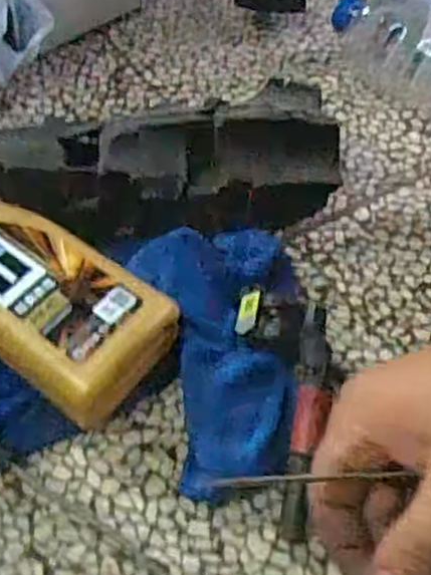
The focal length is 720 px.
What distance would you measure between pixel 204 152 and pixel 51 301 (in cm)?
19.2

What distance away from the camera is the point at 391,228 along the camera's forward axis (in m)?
0.68

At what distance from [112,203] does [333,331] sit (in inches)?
8.38

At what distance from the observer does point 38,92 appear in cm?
74.6

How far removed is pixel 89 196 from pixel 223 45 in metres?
0.31

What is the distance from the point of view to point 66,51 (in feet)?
2.56

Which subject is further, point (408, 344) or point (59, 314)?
point (408, 344)

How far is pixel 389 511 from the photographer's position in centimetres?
30.0

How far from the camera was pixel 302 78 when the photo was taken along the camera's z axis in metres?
0.81

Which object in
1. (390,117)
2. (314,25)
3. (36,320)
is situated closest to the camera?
(36,320)

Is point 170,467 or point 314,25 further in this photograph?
point 314,25

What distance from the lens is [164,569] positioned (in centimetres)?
48.7

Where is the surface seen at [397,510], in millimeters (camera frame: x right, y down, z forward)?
(70, 87, 300)

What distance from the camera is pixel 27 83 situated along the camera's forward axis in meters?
0.76

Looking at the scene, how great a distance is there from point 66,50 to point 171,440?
1.534ft

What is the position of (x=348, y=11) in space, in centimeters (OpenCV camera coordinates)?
(14.4, -30.2, 79.0)

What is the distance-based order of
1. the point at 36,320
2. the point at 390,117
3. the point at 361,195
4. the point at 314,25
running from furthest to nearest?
the point at 314,25, the point at 390,117, the point at 361,195, the point at 36,320

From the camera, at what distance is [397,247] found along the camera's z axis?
66.7cm

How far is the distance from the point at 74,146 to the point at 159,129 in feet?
0.24

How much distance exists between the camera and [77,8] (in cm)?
88.0

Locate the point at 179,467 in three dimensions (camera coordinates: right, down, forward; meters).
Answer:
(-0.027, 0.129, 0.529)

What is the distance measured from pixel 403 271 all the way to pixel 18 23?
0.45 metres

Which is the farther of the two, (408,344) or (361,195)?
(361,195)
